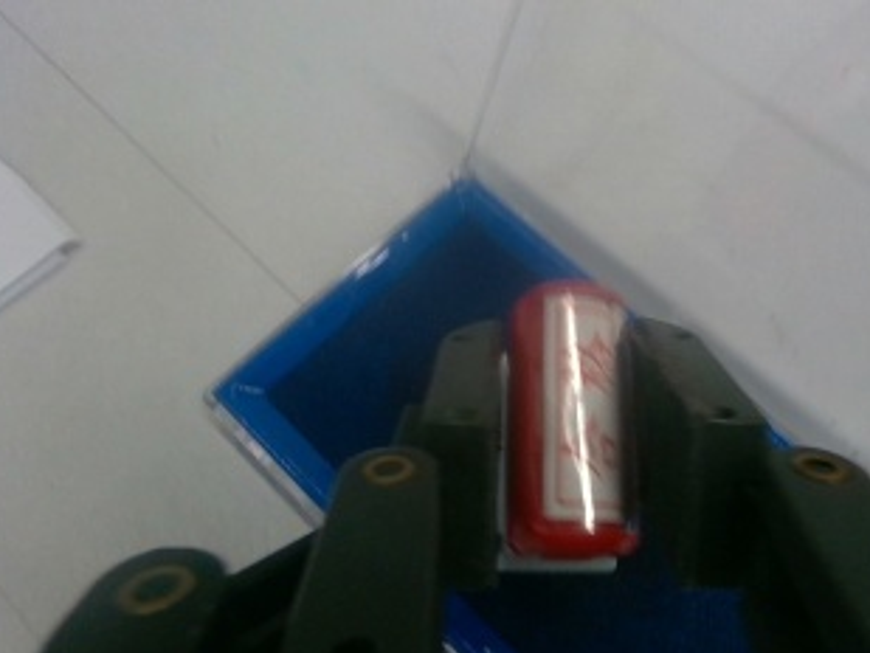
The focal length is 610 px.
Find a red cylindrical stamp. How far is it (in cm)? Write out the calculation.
Pixel: (567, 519)
Opposite edges: (571, 282), (571, 555)
Size in the image = 555 - 282 = 273 px
Physical size: about 4.1 cm
Distance = focal length * physical size / size in the image = 610 * 4.1 / 273 = 9.2 cm
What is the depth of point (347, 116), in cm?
18.6
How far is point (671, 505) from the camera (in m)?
0.08
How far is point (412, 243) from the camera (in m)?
0.15
